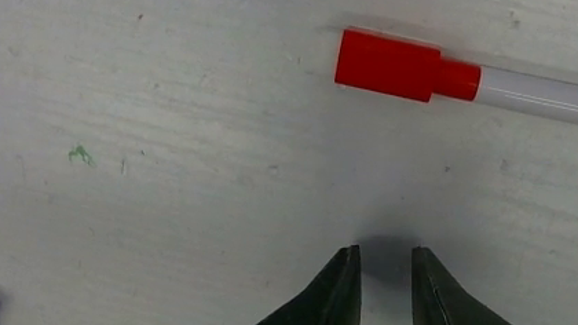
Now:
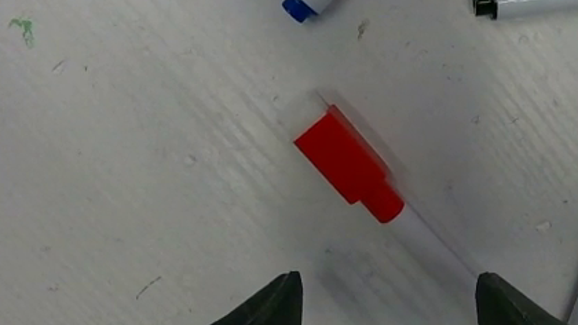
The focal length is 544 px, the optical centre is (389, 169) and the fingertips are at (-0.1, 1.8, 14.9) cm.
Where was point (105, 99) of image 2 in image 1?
[173, 168]
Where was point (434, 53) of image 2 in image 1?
out of view
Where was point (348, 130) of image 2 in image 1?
[378, 37]
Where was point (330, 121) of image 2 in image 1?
[356, 41]
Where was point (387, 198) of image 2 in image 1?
[458, 73]
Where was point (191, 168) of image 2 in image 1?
[278, 176]
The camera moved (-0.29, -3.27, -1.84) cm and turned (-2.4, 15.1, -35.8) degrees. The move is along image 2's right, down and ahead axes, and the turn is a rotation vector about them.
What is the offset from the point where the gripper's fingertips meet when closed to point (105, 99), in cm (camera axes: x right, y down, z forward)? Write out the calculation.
Match in image 1: (173, 168)
Lens distortion: small
With the camera's turn undone = (173, 168) rotated by (2.4, -15.1, 35.8) degrees = (49, -49)
Parallax in y = -49 - 99 = -148 px
Pixels from centre = -49 - 169 = -218 px
Depth = (focal length * move down - pixels from centre * move ahead) / parallax = (544 * (-3.27) - (-218) * (-1.84)) / (-148) = (-1778.88 - 401.12) / (-148) = -2180 / (-148) = 14.7 cm
Right of the camera = (x - centre x) * depth / focal length = (105 - 389) * 14.7 / 544 = -7.7 cm
Down from the camera = (y - centre y) * depth / focal length = (99 - 169) * 14.7 / 544 = -1.9 cm
Offset = (right, down, depth) - fingertips = (-7.7, -1.9, 14.7) - (-0.1, 1.8, 14.9) = (-7.6, -3.7, -0.2) cm
Between the fingers? no
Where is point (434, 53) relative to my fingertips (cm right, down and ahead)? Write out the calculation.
Match in image 1: out of view, so can't triangulate
Depth ~ 14.3 cm
Right of the camera = (x - centre x) * depth / focal length = (434 - 389) * 14.3 / 544 = 1.2 cm
Down from the camera = (y - centre y) * depth / focal length = (53 - 169) * 14.3 / 544 = -3.0 cm
Offset = (right, down, depth) - fingertips = (1.2, -3.0, 14.3) - (-0.1, 1.8, 14.9) = (1.3, -4.8, -0.6) cm
Between the fingers? no
